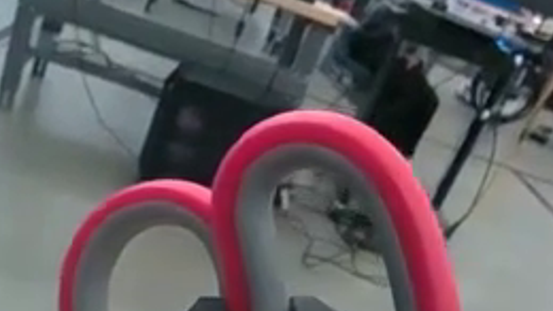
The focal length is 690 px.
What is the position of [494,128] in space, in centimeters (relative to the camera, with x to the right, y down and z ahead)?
(105.1, -12.2, 352.1)

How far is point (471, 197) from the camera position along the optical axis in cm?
365.9

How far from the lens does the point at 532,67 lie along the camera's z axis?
2.821 m

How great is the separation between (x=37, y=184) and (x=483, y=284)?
195.4 cm

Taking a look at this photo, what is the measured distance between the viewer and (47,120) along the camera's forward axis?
2924 millimetres

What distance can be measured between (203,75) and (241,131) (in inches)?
9.76

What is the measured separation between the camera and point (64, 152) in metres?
2.706

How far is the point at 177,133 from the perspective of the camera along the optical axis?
2.580 meters

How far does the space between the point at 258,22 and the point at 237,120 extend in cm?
62.1

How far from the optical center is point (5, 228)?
206.3 cm

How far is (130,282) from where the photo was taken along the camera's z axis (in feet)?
6.989

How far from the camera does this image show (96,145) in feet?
9.449

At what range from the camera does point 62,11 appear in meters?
2.751

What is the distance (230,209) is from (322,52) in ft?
9.388

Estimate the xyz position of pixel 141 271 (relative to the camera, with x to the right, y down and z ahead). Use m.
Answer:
(-0.444, 0.379, 2.209)

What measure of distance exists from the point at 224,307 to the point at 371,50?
3.029m

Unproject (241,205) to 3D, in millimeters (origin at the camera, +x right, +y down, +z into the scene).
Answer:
(-5, 7, 97)
